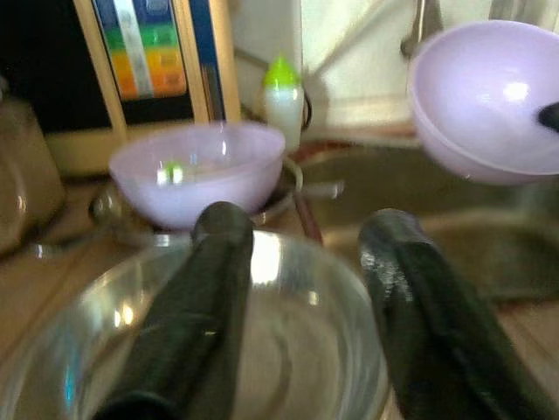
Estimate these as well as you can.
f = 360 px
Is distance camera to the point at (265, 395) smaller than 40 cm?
Yes
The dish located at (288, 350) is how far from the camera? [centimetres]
Depth: 17.9 cm.
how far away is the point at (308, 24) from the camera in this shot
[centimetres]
Depth: 49.3 cm.
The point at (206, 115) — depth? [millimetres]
Depth: 373 mm.
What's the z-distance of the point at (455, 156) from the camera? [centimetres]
It's about 25.0 cm away.
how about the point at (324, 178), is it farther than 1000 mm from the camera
No
